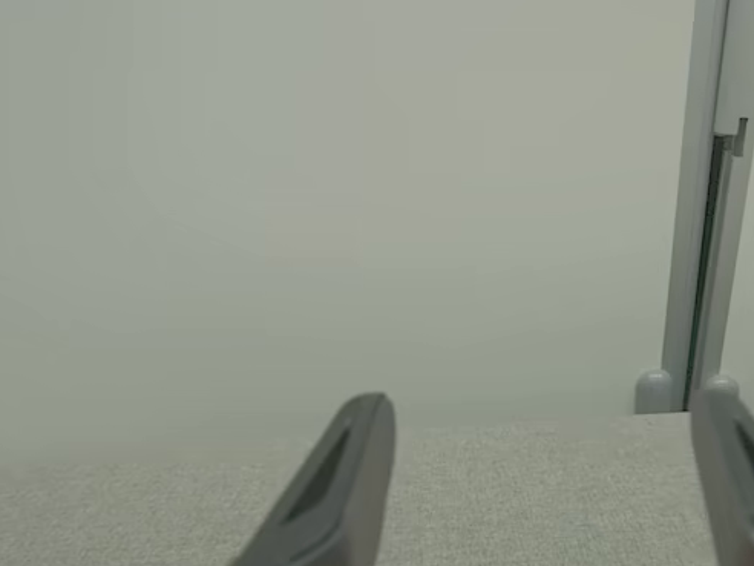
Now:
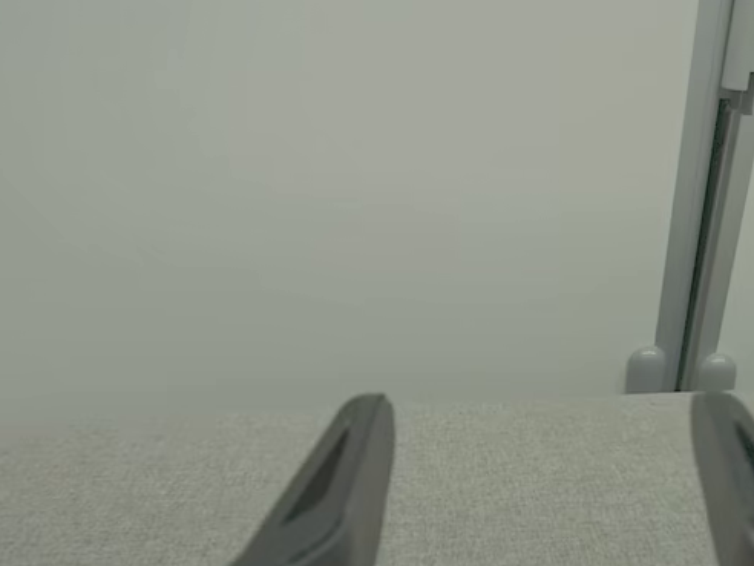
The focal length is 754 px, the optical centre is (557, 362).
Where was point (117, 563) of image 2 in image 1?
[194, 563]
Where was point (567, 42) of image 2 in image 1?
[571, 95]
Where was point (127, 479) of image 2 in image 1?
[196, 495]
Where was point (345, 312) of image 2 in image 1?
[374, 344]
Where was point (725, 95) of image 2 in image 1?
[718, 135]
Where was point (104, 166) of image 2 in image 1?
[158, 218]
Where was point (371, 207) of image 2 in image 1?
[397, 249]
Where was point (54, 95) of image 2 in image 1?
[114, 157]
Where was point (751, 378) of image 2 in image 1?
[753, 397]
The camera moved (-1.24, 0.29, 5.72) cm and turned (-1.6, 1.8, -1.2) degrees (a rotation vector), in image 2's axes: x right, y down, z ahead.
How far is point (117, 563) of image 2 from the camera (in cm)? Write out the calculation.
Match in image 1: (194, 563)
Lens distortion: small
Without the rotation = (194, 563) rotated by (1.6, -1.8, 1.2) degrees = (163, 536)
Disparity in x = 163 - 117 = 46 px
Pixels from centre = 163 - 557 = -394 px
Depth = (focal length · move right - pixels from centre · move ahead) / disparity = (754 · (-1.24) - (-394) · 5.72) / 46 = (-934.96 - (-2253.68)) / 46 = 1318.72 / 46 = 28.7 cm
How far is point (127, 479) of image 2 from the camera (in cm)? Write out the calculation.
Match in image 1: (196, 495)
Lens distortion: small
Without the rotation = (196, 495) rotated by (1.6, -1.8, 1.2) degrees = (166, 467)
Disparity in x = 166 - 127 = 39 px
Pixels from centre = 166 - 557 = -391 px
Depth = (focal length · move right - pixels from centre · move ahead) / disparity = (754 · (-1.24) - (-391) · 5.72) / 39 = (-934.96 - (-2236.52)) / 39 = 1301.56 / 39 = 33.4 cm
